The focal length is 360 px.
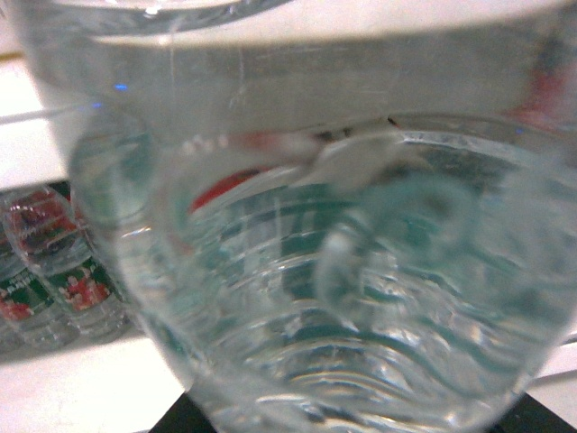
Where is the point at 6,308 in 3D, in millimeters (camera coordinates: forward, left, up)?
(346, 281, -81)

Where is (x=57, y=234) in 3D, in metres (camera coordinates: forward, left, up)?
(0.323, 0.216, -0.008)

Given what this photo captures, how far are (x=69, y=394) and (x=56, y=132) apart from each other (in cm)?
32.4

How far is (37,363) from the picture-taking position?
399mm

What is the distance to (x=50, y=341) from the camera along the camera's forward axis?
392 mm

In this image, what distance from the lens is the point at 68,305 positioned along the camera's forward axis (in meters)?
0.354

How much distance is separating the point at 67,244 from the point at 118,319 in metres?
0.110

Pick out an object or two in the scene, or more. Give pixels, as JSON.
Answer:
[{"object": "clear ribbed water bottle", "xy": [343, 270]}]

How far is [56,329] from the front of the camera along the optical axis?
39.0 cm

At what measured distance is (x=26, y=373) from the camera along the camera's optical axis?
1.281 ft

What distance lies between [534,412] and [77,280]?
376 millimetres

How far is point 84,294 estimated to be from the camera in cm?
35.5

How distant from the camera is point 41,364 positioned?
39.8 cm

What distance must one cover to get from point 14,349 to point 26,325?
0.260 feet

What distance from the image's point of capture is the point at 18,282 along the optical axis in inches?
13.44
